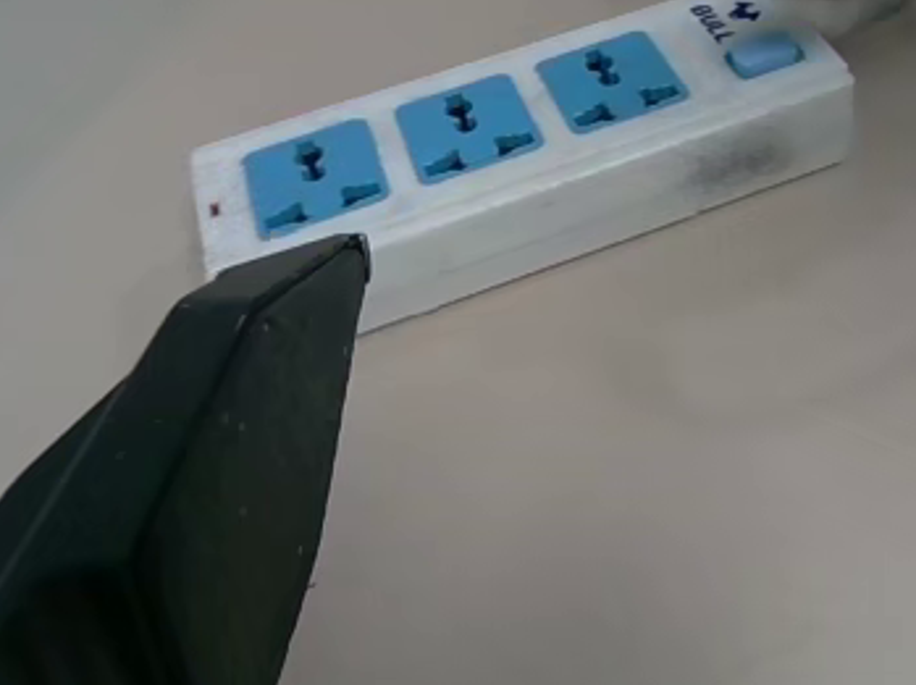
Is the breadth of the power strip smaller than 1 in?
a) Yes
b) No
b) No
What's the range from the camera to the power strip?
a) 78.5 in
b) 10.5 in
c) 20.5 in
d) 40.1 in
b) 10.5 in
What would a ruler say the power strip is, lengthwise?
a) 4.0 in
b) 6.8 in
b) 6.8 in
